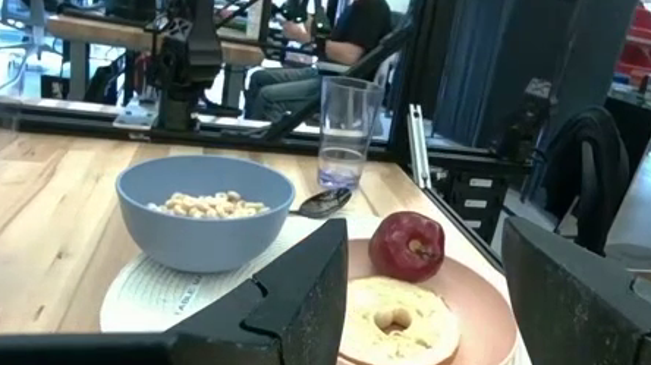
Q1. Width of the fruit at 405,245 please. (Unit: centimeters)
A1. 6 centimetres

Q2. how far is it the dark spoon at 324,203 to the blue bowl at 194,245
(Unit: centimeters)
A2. 24 centimetres

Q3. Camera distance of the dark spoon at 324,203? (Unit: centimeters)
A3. 60 centimetres

